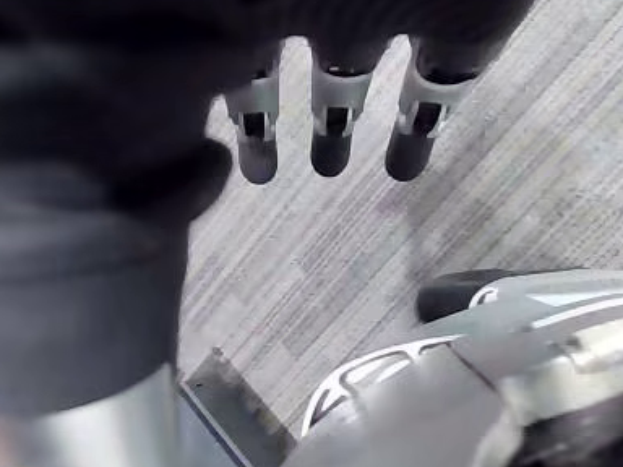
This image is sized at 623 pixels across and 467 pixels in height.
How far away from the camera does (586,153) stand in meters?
0.597

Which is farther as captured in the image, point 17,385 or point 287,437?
point 287,437

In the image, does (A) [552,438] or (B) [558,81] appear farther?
(B) [558,81]

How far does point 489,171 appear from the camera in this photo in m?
0.626

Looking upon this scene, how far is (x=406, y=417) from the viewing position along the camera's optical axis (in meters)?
0.103

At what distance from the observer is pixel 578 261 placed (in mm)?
583

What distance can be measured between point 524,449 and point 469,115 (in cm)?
59.8

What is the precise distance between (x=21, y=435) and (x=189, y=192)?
4.0 centimetres

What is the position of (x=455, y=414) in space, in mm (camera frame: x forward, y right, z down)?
(102, 29, 37)

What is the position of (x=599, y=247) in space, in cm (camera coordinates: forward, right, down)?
(57.9, 31.2, 1.7)

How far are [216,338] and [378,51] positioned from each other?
0.660 metres

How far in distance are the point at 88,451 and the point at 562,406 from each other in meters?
0.089

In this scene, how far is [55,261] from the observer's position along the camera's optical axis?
0.053 m

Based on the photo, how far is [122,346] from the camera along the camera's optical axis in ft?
0.202

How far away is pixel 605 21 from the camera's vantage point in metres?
0.609

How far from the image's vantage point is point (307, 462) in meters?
0.099

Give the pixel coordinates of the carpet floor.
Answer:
[589, 93]

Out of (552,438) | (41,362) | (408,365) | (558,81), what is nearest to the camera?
(41,362)
